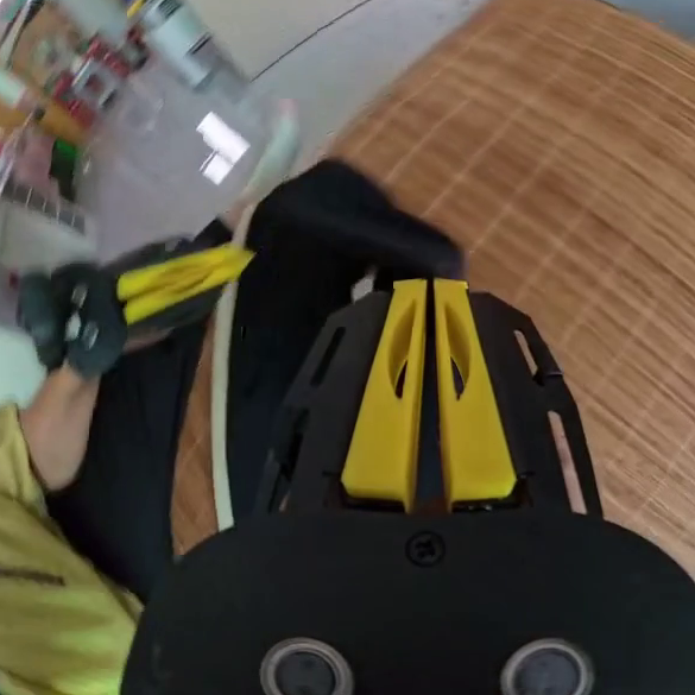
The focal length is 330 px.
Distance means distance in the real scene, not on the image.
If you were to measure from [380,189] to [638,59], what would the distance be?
386 millimetres

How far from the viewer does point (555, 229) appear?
10.38 inches

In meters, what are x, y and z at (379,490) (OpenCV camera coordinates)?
(0.005, 0.029, 0.065)

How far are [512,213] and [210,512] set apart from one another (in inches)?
21.57

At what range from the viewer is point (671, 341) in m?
0.209

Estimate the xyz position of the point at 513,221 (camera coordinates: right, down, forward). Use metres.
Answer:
(0.161, -0.124, 0.282)

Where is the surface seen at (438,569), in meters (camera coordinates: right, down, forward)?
(0.012, 0.036, 0.046)

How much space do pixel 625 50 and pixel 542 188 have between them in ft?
0.856

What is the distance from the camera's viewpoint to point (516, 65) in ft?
0.906

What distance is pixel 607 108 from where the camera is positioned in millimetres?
227

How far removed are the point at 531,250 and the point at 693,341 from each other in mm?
190

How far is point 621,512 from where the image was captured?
0.742 feet

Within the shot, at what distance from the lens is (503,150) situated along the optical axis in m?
0.287

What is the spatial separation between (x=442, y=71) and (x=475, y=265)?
276 millimetres

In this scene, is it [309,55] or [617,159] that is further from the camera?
[309,55]

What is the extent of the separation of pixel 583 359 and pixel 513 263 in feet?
0.378

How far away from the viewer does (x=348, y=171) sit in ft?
1.178

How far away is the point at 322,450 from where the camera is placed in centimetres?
7.3

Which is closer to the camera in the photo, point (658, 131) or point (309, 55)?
point (658, 131)

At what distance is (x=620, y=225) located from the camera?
23.2cm
